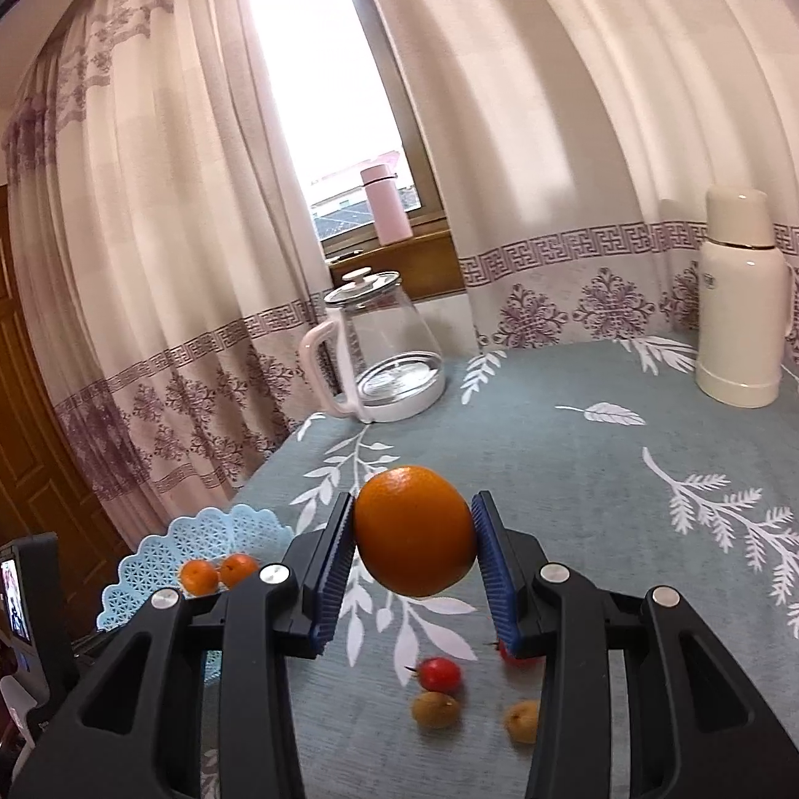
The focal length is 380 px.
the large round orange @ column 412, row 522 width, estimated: 0.035 meters.
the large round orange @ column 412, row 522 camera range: 0.101 meters.
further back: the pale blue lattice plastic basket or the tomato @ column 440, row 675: The pale blue lattice plastic basket.
